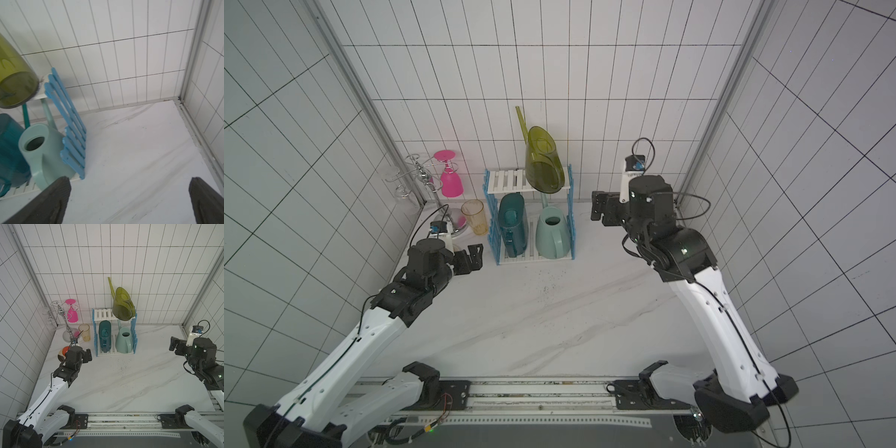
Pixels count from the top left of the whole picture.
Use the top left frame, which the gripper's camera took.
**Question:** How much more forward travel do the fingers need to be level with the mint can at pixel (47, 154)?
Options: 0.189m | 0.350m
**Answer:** 0.189m

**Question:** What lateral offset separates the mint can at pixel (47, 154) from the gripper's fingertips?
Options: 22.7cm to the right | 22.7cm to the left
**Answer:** 22.7cm to the left

